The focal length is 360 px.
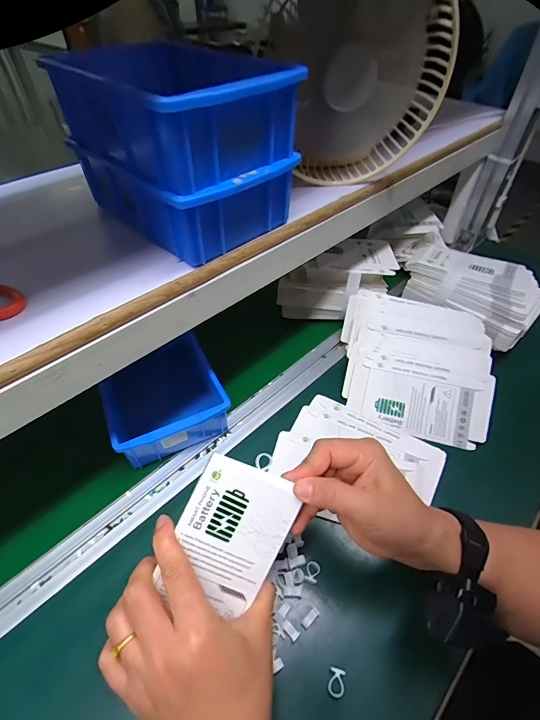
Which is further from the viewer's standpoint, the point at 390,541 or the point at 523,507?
the point at 523,507

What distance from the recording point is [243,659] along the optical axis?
0.733ft

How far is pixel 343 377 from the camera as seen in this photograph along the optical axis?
1.639ft

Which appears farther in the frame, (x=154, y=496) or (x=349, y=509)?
(x=154, y=496)

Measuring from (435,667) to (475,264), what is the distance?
1.679 feet

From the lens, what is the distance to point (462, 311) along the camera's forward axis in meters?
0.537

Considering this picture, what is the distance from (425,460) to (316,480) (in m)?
0.219

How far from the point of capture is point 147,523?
396mm

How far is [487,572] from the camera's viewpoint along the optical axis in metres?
0.285

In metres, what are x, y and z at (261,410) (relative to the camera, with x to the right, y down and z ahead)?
(-0.012, 0.068, 0.490)

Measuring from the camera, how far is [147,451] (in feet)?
1.356

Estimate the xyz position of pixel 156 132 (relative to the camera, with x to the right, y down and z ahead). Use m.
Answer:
(-0.076, -0.152, 0.242)

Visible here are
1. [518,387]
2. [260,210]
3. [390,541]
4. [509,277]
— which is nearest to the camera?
[390,541]

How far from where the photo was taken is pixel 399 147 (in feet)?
1.356

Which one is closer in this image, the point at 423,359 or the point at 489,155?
the point at 423,359

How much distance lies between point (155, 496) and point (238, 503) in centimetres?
18.8

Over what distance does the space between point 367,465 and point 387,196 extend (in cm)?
36.7

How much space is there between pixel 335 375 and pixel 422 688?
32.7cm

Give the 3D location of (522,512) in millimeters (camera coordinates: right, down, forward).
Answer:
(297, 180, 428)

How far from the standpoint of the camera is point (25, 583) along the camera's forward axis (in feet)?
1.176

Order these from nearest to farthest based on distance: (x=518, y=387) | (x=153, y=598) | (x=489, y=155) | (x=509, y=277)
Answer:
(x=153, y=598)
(x=518, y=387)
(x=509, y=277)
(x=489, y=155)

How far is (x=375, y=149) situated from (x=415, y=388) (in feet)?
0.983

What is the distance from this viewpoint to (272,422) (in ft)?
1.568
